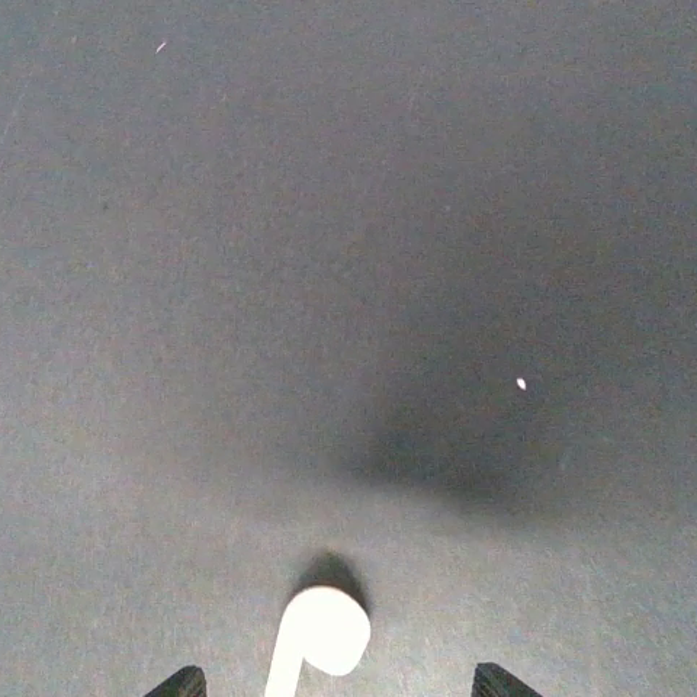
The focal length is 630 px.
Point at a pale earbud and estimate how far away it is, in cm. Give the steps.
Pixel: (323, 625)
Edges: (278, 637), (362, 655)
Size in the image = sqrt((362 - 278)^2 + (655 - 637)^2) = 86 px
Real size: about 2.0 cm
Distance from the camera = focal length * real size / size in the image = 630 * 2.0 / 86 = 14.7 cm
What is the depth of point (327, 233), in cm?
14.9
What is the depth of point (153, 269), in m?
0.154
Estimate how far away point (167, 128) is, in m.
0.155
